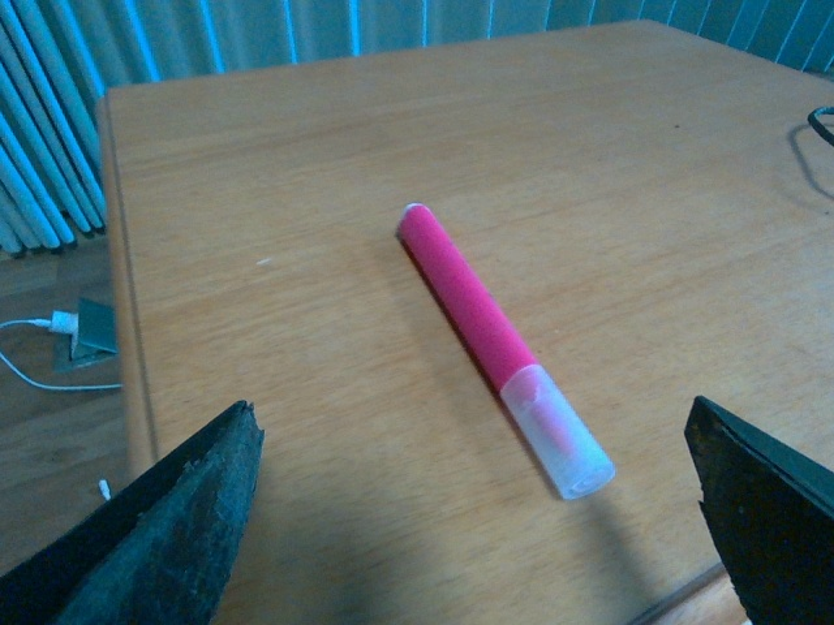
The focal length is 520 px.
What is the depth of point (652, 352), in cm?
17.6
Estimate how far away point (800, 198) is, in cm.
25.6
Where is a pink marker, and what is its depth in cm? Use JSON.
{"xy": [575, 461], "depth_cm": 13.3}
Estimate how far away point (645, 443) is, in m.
0.15
